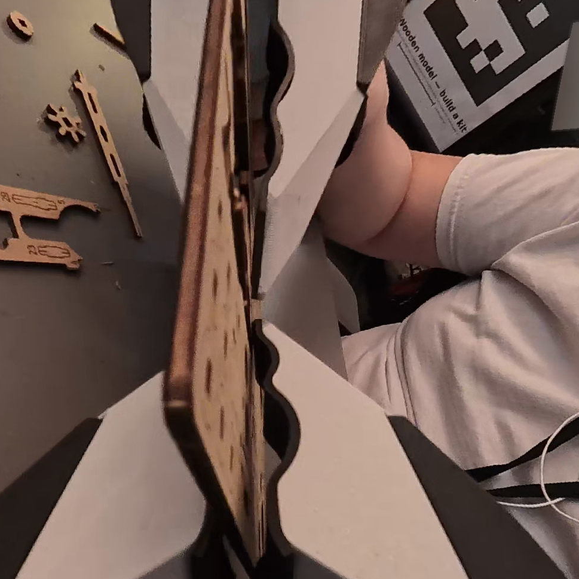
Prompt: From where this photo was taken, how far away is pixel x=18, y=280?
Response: It's roughly 0.16 metres from the lens.

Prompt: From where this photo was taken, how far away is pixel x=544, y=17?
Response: It's roughly 0.70 metres from the lens.

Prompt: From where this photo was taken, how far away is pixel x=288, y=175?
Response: It's roughly 0.14 metres from the lens.

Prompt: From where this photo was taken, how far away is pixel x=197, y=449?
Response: It's roughly 0.05 metres from the lens.

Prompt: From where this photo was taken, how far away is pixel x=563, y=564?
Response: It's roughly 0.29 metres from the lens.

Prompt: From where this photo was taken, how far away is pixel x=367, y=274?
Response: It's roughly 1.13 metres from the lens.

